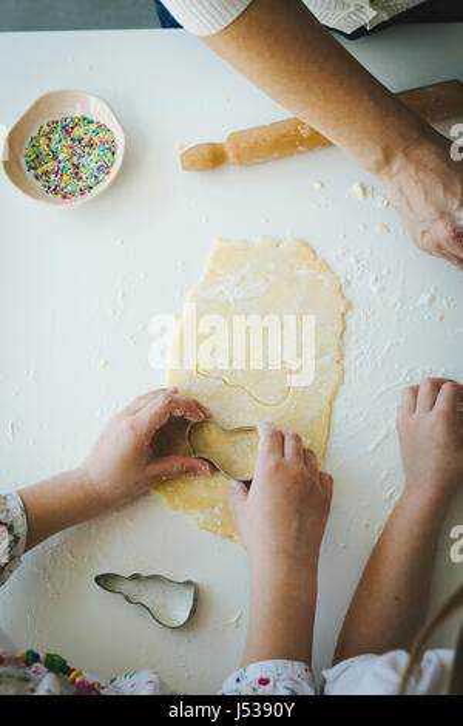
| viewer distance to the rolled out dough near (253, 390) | 78.9 centimetres. |
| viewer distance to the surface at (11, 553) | 74.1 centimetres. |
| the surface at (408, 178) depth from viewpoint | 77.3 centimetres. |
